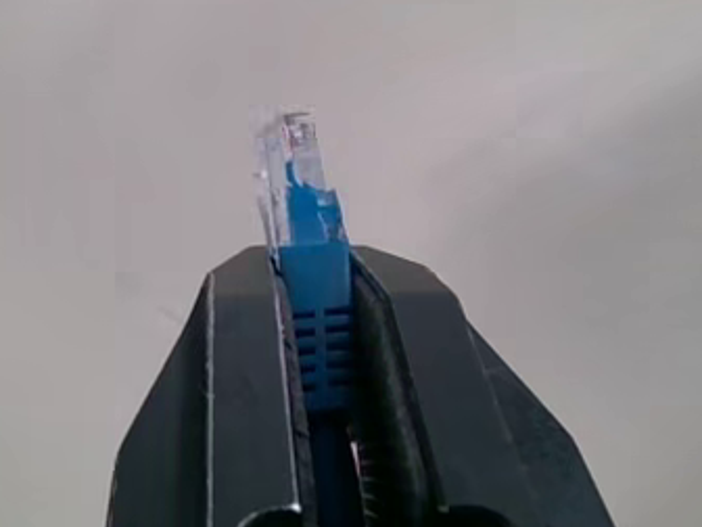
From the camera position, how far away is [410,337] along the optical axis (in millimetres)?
74

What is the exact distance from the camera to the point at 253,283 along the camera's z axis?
3.21 inches

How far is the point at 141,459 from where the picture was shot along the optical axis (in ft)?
0.21

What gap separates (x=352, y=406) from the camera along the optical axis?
0.267ft

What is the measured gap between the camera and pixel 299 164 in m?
0.09

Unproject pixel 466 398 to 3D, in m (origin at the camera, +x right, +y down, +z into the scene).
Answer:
(0.009, 0.011, 0.069)

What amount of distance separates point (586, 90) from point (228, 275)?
10.4 centimetres

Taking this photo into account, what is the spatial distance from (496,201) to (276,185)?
73 millimetres

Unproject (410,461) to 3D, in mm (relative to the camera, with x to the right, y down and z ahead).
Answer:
(4, 15, 65)

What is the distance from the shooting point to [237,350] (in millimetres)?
72

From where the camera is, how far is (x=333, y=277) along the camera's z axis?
83 millimetres

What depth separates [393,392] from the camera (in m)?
0.07
